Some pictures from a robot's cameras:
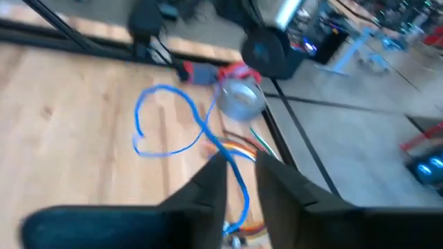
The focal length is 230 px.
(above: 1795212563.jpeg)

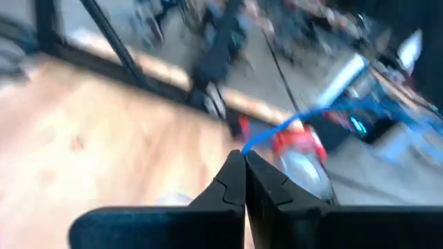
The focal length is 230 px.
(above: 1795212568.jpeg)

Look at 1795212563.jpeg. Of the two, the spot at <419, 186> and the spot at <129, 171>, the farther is the spot at <419, 186>.
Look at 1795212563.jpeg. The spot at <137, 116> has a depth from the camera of 21 in.
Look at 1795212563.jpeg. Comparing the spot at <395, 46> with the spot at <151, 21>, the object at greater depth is the spot at <395, 46>.
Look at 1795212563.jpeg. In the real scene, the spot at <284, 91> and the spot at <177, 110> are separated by 84 in, point to point.
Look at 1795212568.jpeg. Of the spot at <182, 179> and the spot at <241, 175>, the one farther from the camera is the spot at <182, 179>.
